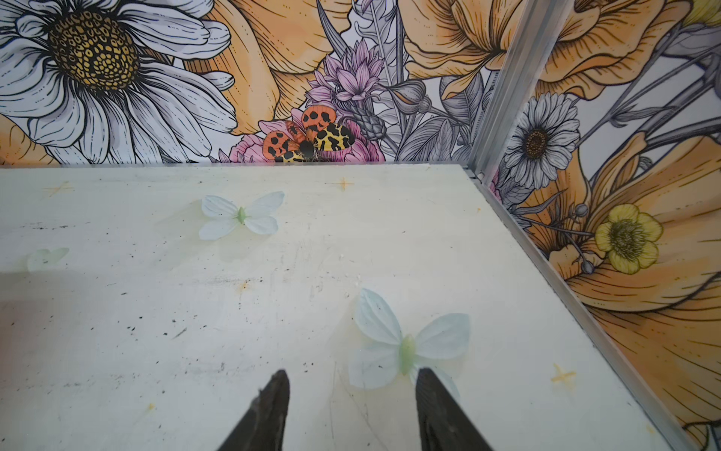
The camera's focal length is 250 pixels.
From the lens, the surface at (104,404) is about 17.3 centimetres away.
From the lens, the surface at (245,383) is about 18.6 centimetres away.
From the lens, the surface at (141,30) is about 31.8 centimetres away.
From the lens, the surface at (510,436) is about 17.3 centimetres away.
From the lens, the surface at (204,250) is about 27.5 centimetres away.
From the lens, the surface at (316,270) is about 26.3 centimetres away.
